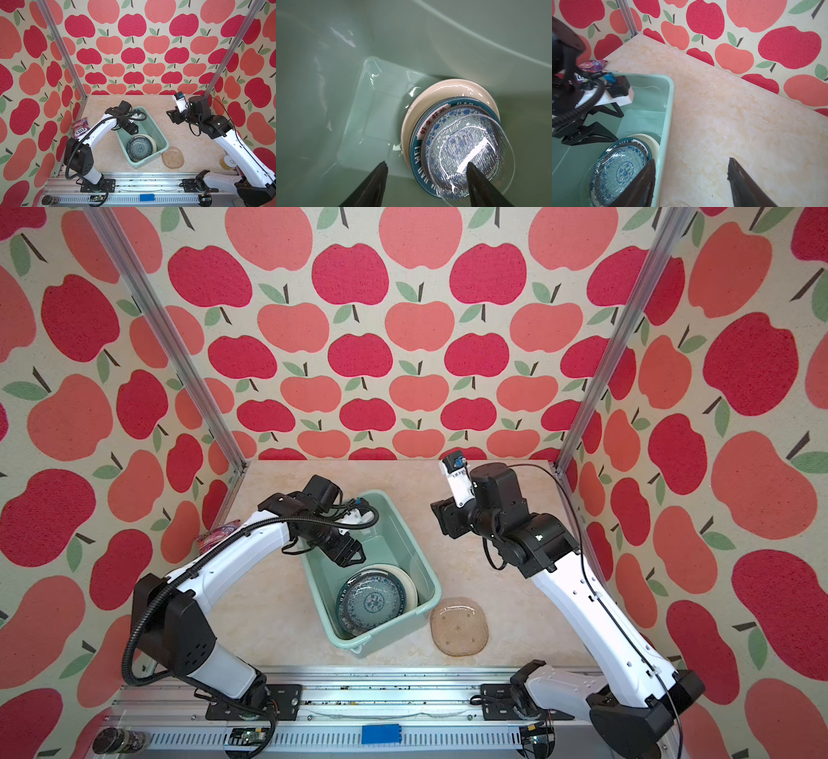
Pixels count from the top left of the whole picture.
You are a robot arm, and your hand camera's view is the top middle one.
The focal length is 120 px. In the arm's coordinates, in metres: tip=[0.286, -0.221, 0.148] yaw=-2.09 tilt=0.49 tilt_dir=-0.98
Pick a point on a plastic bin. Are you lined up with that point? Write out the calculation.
Plastic bin: at (317, 71)
Spot straight below the gripper: (412, 132)
Error right in the image ≈ -0.107 m
Error up in the image ≈ 0.079 m
Image right, in the arm's axes = (cos(yaw), sin(yaw)) = (cos(-2.09), sin(-2.09)) = (-0.496, -0.868)
Image up, in the arm's axes = (-sin(yaw), cos(yaw)) = (0.868, -0.496)
Move = error right * image right + error up * image up = -0.107 * (-0.496, -0.868) + 0.079 * (0.868, -0.496) = (0.122, 0.054) m
Goal = tip + move = (0.286, -0.221) + (0.122, 0.054) = (0.408, -0.167) m
Length of the move = sqrt(0.122^2 + 0.054^2) = 0.133 m
Lined up (within 0.02 m)? 0.133 >= 0.02, so no
